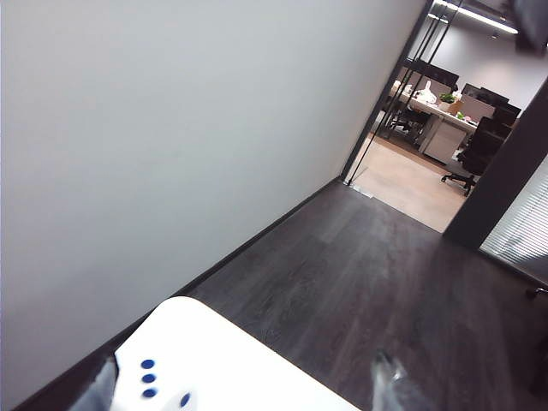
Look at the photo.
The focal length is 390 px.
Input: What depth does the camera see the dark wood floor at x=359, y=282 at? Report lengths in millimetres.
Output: 2264 millimetres or so.
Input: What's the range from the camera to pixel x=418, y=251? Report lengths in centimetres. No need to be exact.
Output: The depth is 298 centimetres.
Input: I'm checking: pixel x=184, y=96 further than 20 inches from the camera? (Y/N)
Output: Y
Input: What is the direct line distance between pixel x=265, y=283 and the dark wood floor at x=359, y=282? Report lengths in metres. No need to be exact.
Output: They're about 0.63 metres apart.
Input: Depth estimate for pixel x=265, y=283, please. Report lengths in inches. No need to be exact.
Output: It's roughly 76 inches from the lens.
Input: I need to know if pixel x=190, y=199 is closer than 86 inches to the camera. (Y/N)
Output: Y
